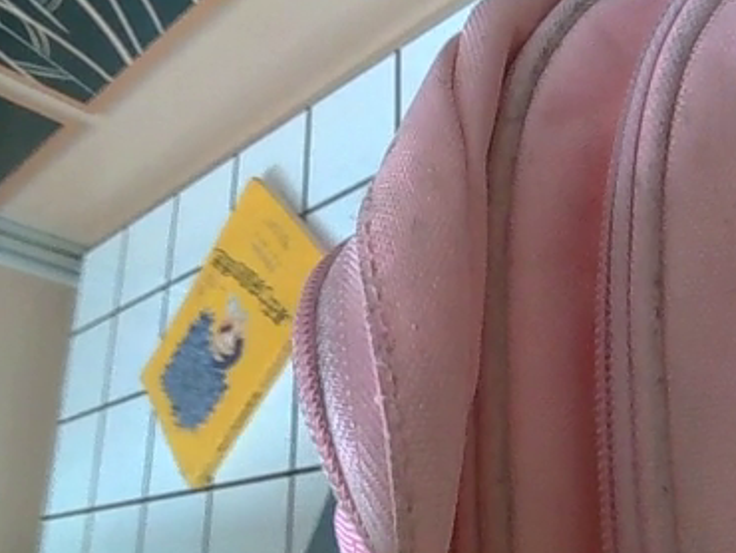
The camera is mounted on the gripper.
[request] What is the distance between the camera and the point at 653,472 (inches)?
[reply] About 4.9 inches.
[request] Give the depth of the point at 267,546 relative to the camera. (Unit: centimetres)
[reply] About 52.8 centimetres.
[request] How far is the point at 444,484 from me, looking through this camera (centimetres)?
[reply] About 8.2 centimetres.
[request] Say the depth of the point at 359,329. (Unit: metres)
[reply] About 0.087 metres.
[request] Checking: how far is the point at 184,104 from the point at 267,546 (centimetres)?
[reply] About 38.6 centimetres.
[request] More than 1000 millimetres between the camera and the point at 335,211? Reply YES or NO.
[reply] NO.
